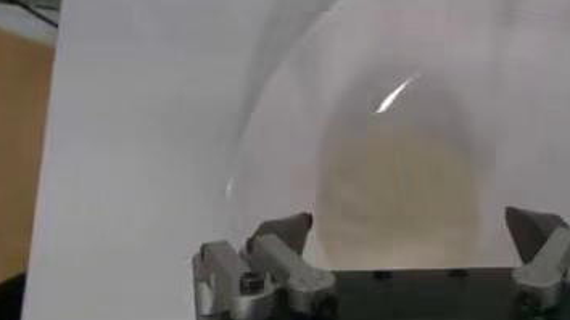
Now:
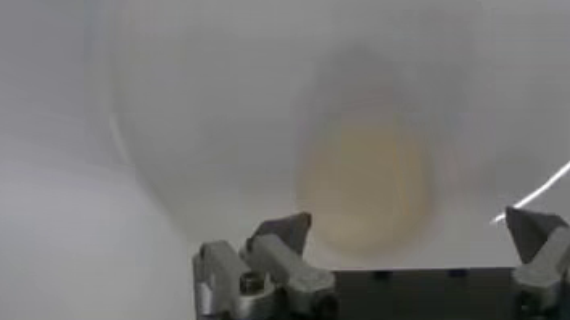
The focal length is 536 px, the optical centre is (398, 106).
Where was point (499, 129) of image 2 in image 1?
out of view
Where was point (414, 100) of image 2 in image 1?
out of view
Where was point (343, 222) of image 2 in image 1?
out of view
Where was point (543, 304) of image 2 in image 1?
on the gripper
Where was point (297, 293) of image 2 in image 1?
on the gripper
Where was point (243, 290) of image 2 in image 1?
on the gripper
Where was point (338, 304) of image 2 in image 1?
on the gripper
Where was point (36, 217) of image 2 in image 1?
out of view
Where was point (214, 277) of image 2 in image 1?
on the gripper
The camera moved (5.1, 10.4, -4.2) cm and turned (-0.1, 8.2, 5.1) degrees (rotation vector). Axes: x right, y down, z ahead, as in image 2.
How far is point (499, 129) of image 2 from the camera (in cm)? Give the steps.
Same point in image 1: out of view, so can't triangulate
Depth by eye ≈ 33.1 cm
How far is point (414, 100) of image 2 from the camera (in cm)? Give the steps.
Same point in image 1: out of view, so can't triangulate
Depth by eye ≈ 32.2 cm
